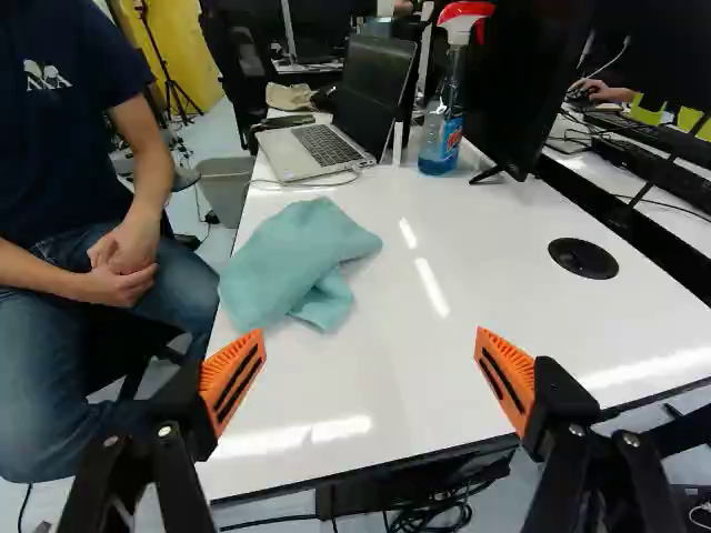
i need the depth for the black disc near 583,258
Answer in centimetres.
38.0 centimeters
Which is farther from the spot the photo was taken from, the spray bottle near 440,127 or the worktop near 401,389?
the spray bottle
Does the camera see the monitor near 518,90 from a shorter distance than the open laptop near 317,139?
yes
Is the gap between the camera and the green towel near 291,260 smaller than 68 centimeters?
yes
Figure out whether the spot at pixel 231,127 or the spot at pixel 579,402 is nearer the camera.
the spot at pixel 579,402
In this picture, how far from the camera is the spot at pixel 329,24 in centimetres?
153.7 centimeters
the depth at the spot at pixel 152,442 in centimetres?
9.9 centimeters
